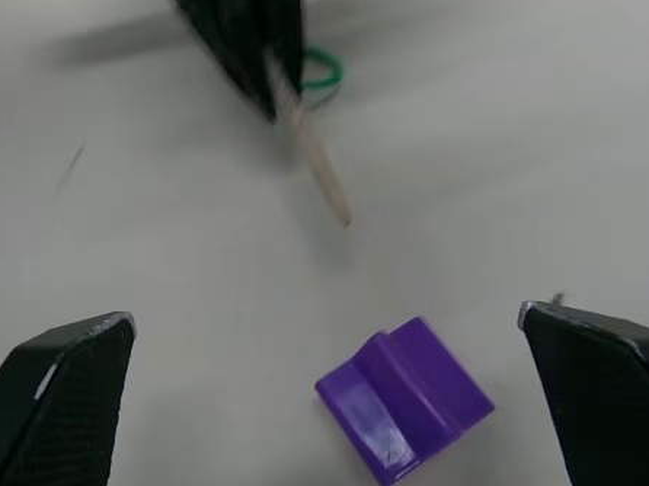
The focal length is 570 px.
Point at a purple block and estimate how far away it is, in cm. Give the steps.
Location: (405, 400)
Edges: (349, 436), (454, 358)
Apparent size = sqrt((454 - 349)^2 + (436 - 358)^2) = 131 px
True size ≈ 3.0 cm
Depth = focal length * true size / apparent size = 570 * 3.0 / 131 = 13.1 cm
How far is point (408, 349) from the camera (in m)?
0.134
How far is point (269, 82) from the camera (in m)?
0.156
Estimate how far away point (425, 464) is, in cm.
13.4
